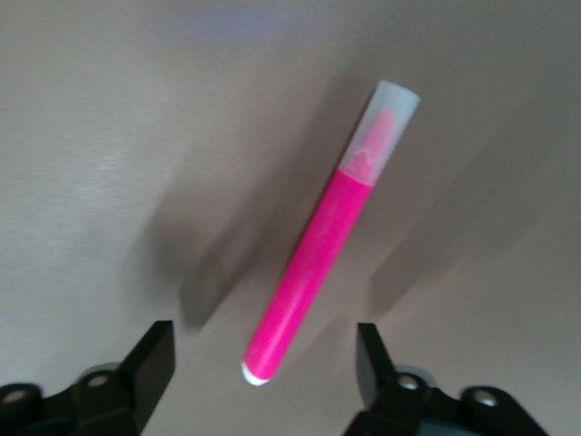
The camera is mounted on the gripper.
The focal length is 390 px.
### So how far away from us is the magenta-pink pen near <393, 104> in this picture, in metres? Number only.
0.139

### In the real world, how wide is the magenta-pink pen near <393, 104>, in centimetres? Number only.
1.6

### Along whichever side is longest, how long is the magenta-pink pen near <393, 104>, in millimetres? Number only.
134

